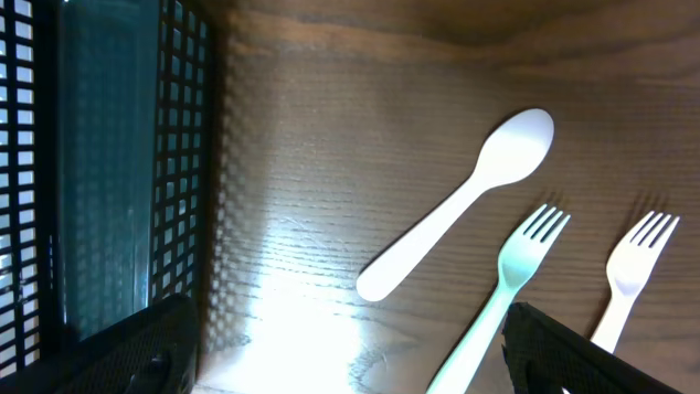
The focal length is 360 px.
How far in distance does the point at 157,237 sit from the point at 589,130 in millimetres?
249

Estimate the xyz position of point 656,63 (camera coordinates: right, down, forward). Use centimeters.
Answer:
(17.7, -7.7, 20.6)

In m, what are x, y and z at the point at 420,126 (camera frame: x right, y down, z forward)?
(0.043, -0.043, 0.220)

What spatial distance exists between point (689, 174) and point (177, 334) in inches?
11.09

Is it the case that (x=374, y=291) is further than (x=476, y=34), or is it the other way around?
(x=374, y=291)

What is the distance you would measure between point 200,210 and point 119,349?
6.58 inches

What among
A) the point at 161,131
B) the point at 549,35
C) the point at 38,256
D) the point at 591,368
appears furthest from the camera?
the point at 38,256

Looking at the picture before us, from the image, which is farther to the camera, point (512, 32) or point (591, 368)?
point (512, 32)

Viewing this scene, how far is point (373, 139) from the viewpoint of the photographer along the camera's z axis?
0.223 m

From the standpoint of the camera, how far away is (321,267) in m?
0.240

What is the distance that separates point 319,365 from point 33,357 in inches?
7.48

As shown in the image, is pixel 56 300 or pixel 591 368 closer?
pixel 591 368

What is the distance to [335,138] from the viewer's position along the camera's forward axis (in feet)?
0.738

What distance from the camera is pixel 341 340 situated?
24.8 cm

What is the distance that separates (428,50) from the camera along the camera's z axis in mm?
212

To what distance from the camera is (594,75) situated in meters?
0.209

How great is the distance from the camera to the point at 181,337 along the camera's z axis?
0.289ft

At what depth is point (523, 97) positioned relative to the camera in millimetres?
213

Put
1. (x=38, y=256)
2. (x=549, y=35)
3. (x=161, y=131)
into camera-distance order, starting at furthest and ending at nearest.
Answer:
(x=38, y=256) → (x=549, y=35) → (x=161, y=131)

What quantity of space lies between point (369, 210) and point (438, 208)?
4.4 centimetres

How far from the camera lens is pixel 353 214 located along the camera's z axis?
0.763 feet

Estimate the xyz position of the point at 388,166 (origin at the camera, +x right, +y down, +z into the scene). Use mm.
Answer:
(24, -19, 226)
